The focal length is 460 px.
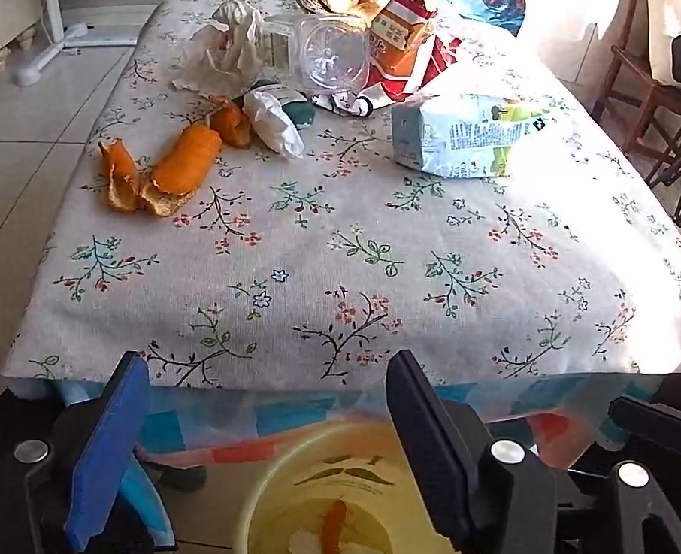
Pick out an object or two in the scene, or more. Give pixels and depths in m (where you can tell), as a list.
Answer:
- orange snack bag [407,36]: 0.305 m
- blue-white packet [463,134]: 0.314 m
- table [343,265]: 0.257 m
- clear plastic bottle [331,55]
- crumpled tissue [275,122]: 0.292 m

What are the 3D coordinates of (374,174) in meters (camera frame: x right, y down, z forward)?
(0.025, -0.072, 0.322)

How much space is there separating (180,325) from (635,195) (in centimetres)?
39.6

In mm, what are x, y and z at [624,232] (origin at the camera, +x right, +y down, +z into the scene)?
(233, -30, 326)

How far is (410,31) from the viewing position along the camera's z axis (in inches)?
11.86

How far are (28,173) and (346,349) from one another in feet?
3.18

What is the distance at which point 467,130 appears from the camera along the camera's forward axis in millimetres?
315

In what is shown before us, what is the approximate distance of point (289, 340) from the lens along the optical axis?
236 mm

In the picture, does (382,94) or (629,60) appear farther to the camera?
(629,60)

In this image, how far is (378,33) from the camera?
12.37 inches

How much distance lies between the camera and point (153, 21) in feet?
1.46

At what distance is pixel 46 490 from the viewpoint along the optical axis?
0.205 feet

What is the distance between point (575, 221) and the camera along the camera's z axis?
0.32 meters

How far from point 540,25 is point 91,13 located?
1561 mm

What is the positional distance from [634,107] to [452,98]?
151.9 cm

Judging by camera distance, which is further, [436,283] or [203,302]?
[436,283]

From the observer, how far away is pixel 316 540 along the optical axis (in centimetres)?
51.7
